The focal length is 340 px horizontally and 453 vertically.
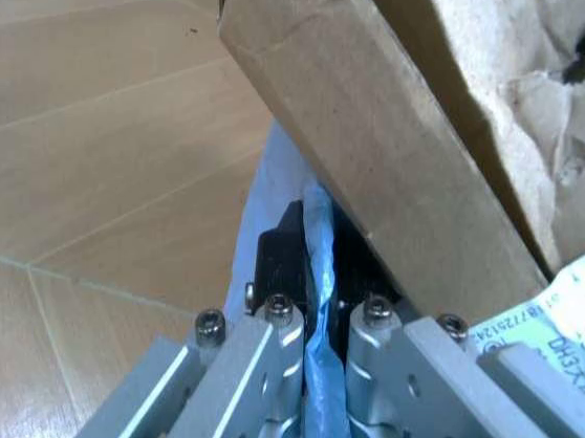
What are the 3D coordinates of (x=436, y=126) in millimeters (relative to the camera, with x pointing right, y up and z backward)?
(39, 19, -93)

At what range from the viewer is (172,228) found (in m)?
0.367

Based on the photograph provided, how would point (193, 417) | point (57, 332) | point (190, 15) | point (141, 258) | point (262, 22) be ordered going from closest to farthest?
1. point (193, 417)
2. point (262, 22)
3. point (57, 332)
4. point (141, 258)
5. point (190, 15)

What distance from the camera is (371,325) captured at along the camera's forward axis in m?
0.095

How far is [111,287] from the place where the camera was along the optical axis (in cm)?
32.0

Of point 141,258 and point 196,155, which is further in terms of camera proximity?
point 196,155

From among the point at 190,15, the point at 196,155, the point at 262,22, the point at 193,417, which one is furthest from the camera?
the point at 190,15

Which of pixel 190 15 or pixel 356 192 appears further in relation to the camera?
pixel 190 15

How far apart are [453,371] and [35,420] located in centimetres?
31.3

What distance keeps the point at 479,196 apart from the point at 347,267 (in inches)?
1.64

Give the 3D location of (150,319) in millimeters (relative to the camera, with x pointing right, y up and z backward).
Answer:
(-136, -72, -320)

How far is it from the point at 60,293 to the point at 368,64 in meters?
0.325

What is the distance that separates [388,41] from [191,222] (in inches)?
12.78

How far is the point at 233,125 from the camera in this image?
461 mm

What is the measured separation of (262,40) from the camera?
0.311 ft

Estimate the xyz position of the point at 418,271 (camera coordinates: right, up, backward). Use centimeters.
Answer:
(4.0, -1.3, -11.0)

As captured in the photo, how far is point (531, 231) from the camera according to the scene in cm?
9.9

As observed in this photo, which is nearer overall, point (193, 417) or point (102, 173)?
point (193, 417)

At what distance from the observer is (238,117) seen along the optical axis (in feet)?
1.540

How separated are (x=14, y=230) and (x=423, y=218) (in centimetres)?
36.9

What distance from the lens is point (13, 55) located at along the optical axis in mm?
397

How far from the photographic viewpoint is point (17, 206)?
0.322 metres

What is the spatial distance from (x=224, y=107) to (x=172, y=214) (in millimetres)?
152
